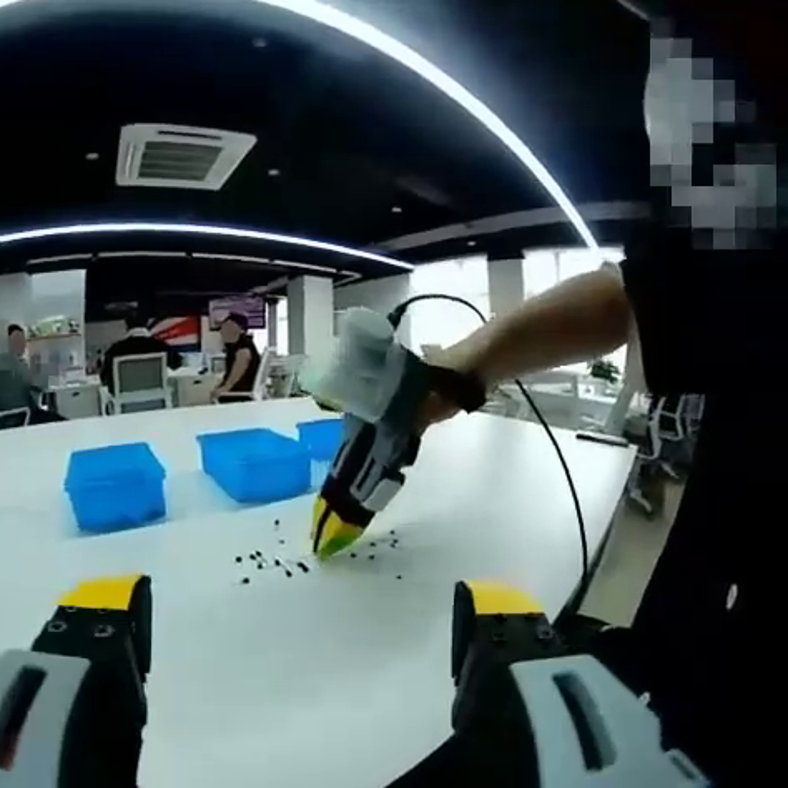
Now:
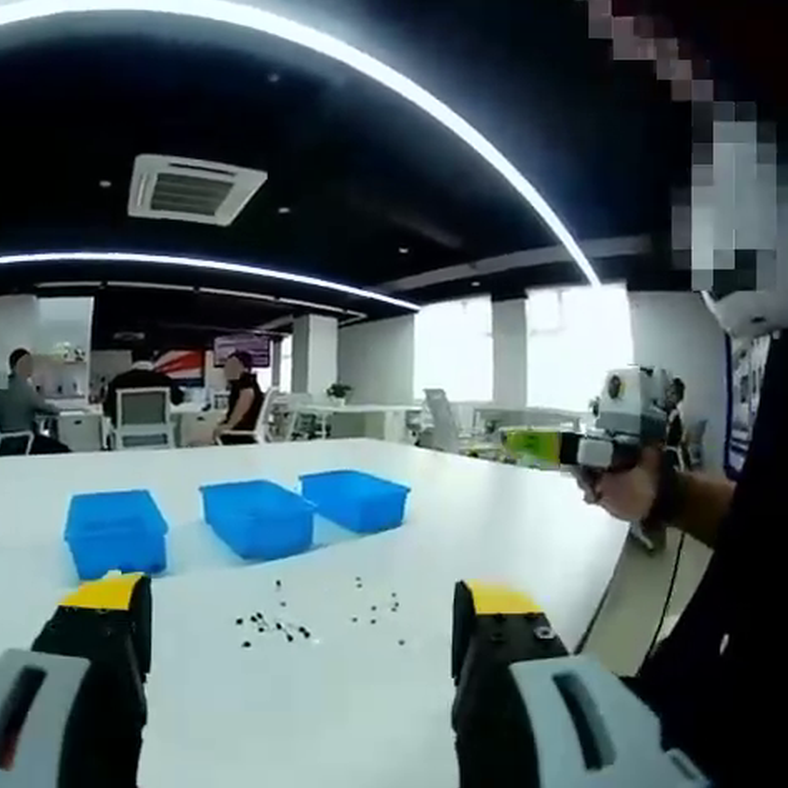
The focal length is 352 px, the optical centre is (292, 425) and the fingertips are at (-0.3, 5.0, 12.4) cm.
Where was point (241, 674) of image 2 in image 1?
[240, 613]
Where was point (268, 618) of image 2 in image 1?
[267, 556]
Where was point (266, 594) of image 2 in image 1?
[265, 533]
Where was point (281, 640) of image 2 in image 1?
[280, 576]
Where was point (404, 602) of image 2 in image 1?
[403, 540]
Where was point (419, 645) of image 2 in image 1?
[417, 580]
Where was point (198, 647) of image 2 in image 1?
[197, 588]
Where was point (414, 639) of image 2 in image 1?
[412, 574]
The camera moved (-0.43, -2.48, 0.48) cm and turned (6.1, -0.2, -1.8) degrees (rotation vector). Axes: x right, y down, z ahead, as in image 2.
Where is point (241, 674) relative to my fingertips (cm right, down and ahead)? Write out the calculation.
Match in image 1: (240, 613)
Lens distortion: too large to triangulate
Depth ≈ 20.9 cm
Right of the camera ≈ -3.7 cm
Down from the camera ≈ 18.2 cm
Offset = (right, down, depth) - fingertips = (-3.7, 18.2, 20.9) - (-0.3, 5.0, 12.4) = (-3.4, 13.2, 8.5) cm
Between the fingers? no
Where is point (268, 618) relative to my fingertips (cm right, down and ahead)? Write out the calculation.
Match in image 1: (267, 556)
Lens distortion: too large to triangulate
Depth ≈ 28.4 cm
Right of the camera ≈ -2.2 cm
Down from the camera ≈ 17.5 cm
Offset = (right, down, depth) - fingertips = (-2.2, 17.5, 28.4) - (-0.3, 5.0, 12.4) = (-1.9, 12.5, 16.0) cm
Between the fingers? no
